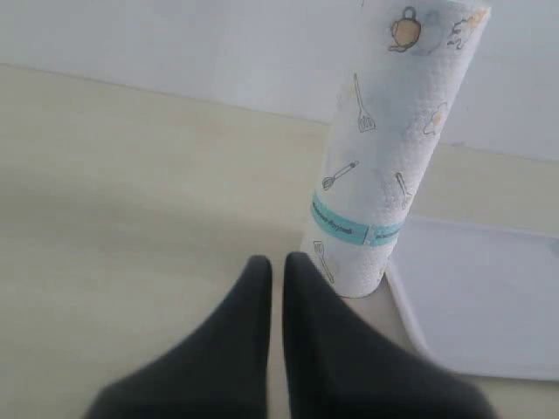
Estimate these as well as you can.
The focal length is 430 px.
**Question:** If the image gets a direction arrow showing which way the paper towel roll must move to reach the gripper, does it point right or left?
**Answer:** left

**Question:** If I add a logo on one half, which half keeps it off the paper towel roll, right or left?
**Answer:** left

